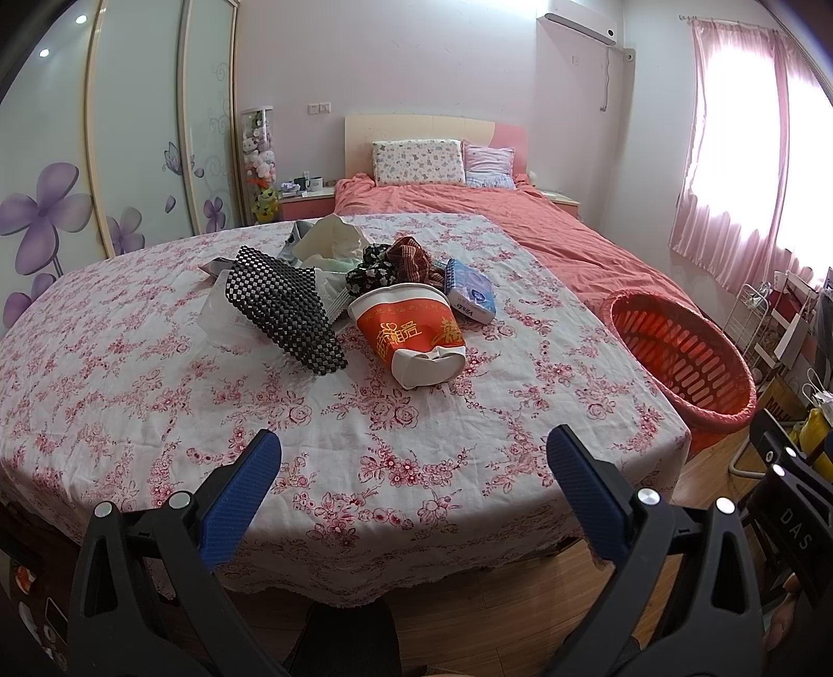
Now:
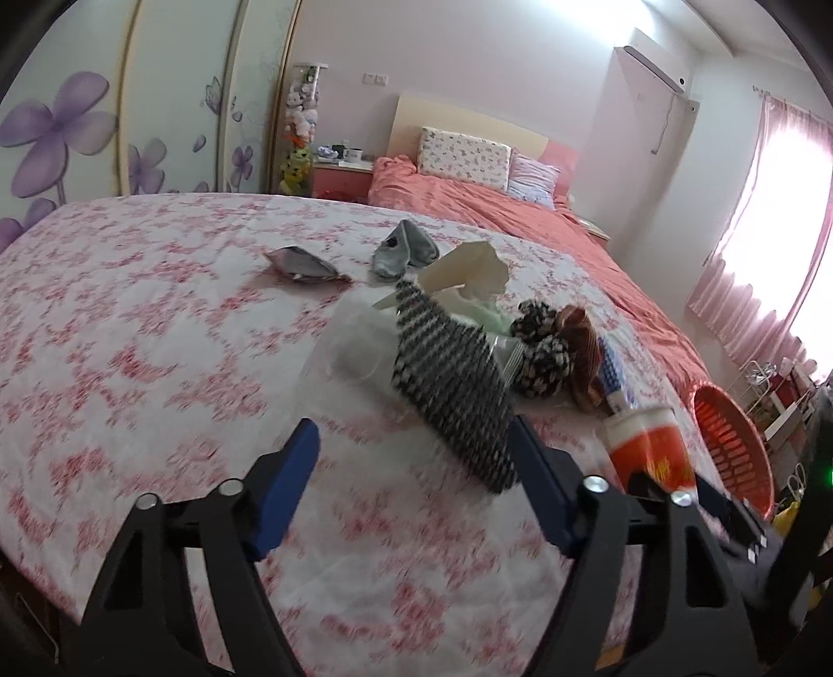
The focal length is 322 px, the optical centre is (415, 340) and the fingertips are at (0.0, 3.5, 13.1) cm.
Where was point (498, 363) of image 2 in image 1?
[326, 288]
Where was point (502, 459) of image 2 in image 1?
[327, 350]
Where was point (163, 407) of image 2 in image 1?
[135, 361]
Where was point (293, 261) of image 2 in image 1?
[220, 267]
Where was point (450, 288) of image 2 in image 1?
[314, 255]
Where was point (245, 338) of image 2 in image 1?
[186, 317]
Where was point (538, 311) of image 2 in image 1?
[375, 250]
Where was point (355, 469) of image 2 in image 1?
[230, 368]
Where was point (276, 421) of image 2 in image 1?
[193, 353]
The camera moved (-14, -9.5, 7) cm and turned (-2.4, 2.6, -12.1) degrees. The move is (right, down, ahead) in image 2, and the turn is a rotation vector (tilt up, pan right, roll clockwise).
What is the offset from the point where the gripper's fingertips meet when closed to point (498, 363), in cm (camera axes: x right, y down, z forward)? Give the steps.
In image 1: (326, 288)
Lens distortion: small
Corrected for the turn = (326, 288) rotated by (2.4, -2.6, 12.1) degrees = (324, 254)
Shift in x = 324 - 498 = -174 px
Pixels from centre = 324 - 415 = -91 px
Depth = (focal length * move right - pixels from centre * move ahead) / shift = (322 * (-14) - (-91) * 7) / (-174) = (-4508 - (-637)) / (-174) = -3871 / (-174) = 22.2 cm
Right of the camera: about 5.9 cm
Down from the camera: about 1.6 cm
Offset = (right, down, depth) - fingertips = (5.9, 1.6, 22.2) - (0.0, 3.5, 13.1) = (5.9, -1.9, 9.1) cm
Would the fingertips close on that exact spot? no
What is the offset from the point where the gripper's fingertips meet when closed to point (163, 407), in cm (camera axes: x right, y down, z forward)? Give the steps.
In image 1: (135, 361)
Lens distortion: too large to triangulate
Depth: about 15.8 cm
Right of the camera: about -16.4 cm
Down from the camera: about 4.3 cm
Offset = (right, down, depth) - fingertips = (-16.4, 4.3, 15.8) - (0.0, 3.5, 13.1) = (-16.4, 0.8, 2.7) cm
Would the fingertips close on that exact spot? no
